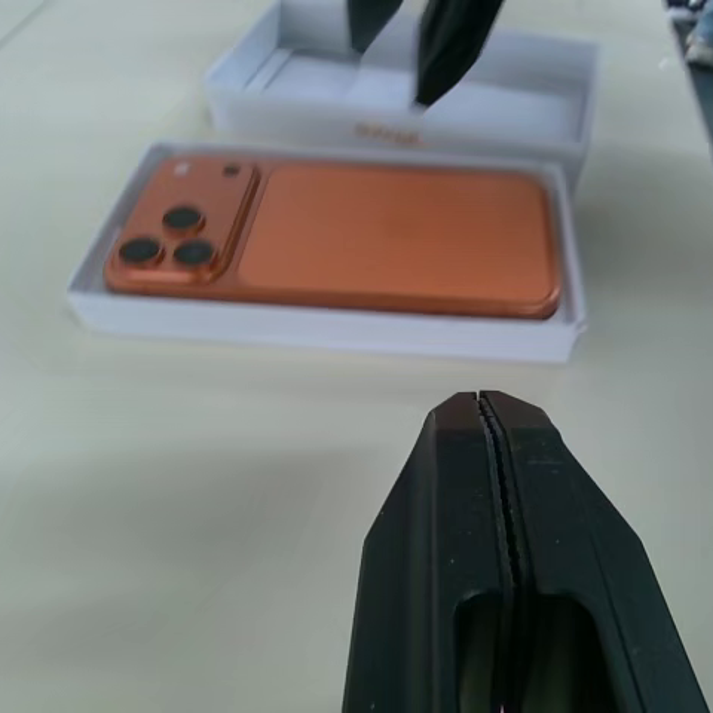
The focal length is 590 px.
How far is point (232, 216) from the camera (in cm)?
21.6
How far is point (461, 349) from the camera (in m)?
0.203
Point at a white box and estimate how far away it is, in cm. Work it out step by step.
Pixel: (391, 333)
Endpoints: (99, 231), (579, 265)
Span in the image = √((579 - 99)² + (265 - 231)²) = 481 px
Real span ≈ 17.6 cm
Distance = focal length · real span / span in the image = 590 · 17.6 / 481 = 21.6 cm
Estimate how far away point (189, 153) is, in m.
0.237
